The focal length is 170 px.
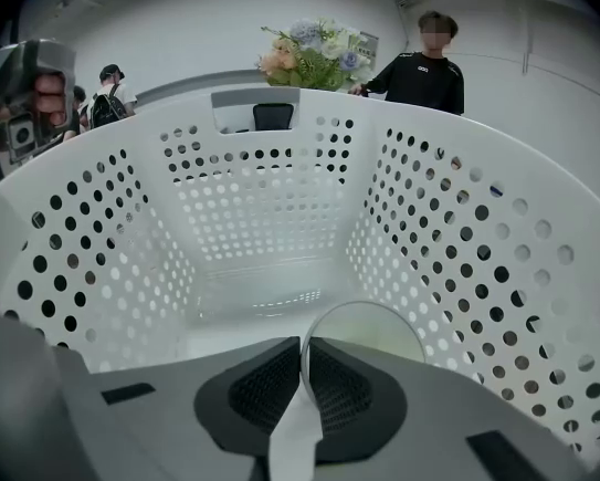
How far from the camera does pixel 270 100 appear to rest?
1738 mm

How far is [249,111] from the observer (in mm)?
1908

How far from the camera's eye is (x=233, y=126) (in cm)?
199.2

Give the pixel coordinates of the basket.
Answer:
(266, 187)

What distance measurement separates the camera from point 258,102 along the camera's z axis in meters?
1.851

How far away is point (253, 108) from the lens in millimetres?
1807

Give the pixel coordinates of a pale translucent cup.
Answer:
[370, 331]

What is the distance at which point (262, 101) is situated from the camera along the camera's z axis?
173.5cm

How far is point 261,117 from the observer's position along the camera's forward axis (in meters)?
1.858
